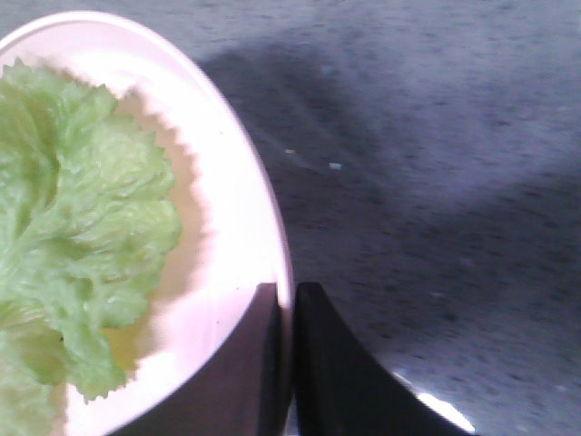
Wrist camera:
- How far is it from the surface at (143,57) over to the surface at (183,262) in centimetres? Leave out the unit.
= 6.8
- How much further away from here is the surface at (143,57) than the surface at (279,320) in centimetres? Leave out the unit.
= 4.9
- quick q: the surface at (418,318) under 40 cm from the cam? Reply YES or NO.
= YES
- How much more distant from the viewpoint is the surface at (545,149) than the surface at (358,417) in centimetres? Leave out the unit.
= 12.0
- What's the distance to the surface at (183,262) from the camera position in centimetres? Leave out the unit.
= 15.0
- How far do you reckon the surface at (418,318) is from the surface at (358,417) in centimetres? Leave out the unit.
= 13.8
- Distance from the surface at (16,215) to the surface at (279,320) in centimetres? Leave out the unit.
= 11.2
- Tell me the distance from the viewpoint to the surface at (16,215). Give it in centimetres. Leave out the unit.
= 15.7
